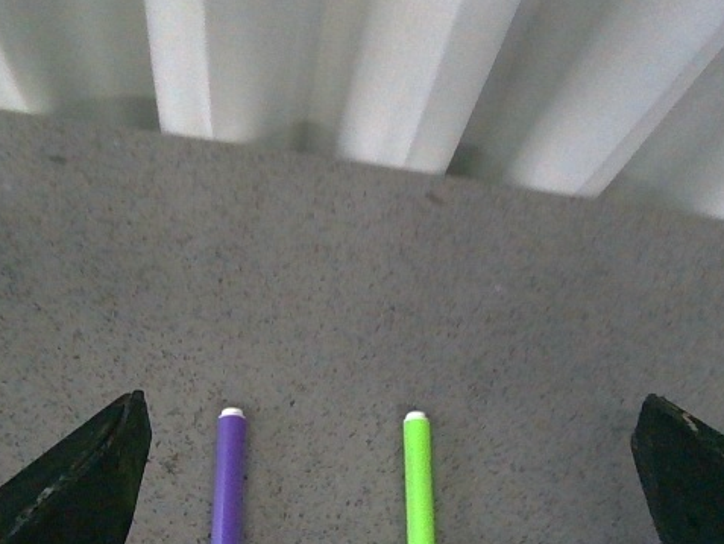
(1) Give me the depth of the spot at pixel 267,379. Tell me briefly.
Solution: 0.371 m, roughly.
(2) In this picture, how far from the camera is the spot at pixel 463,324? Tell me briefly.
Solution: Roughly 0.422 m from the viewpoint.
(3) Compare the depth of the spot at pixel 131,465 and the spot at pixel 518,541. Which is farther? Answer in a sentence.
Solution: The farther one is the spot at pixel 518,541.
